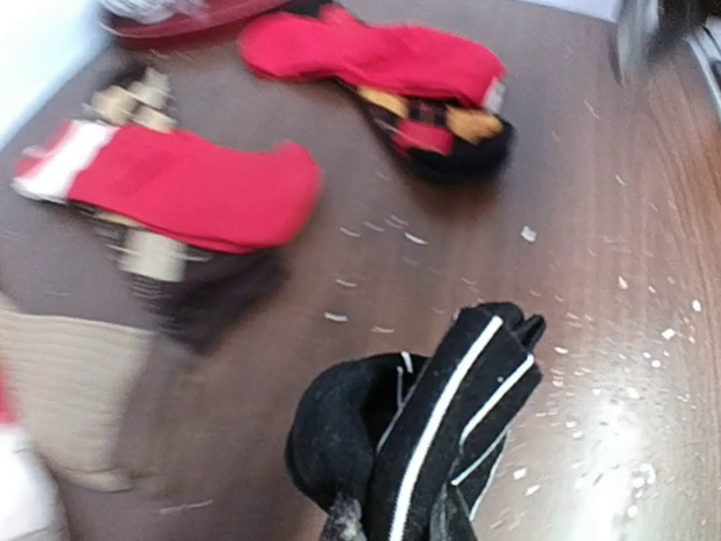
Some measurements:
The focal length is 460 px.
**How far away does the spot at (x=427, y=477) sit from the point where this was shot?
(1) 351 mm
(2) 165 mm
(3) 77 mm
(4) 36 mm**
(3) 77 mm

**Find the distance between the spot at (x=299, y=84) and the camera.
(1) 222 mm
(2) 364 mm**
(2) 364 mm

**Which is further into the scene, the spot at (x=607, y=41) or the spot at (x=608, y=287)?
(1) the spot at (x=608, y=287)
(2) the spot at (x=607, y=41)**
(2) the spot at (x=607, y=41)

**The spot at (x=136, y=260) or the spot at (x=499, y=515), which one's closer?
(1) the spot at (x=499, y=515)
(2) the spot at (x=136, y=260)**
(1) the spot at (x=499, y=515)

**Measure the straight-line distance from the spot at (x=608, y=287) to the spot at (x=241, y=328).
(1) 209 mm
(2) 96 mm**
(1) 209 mm

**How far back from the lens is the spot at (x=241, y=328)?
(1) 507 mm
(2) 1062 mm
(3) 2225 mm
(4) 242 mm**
(4) 242 mm

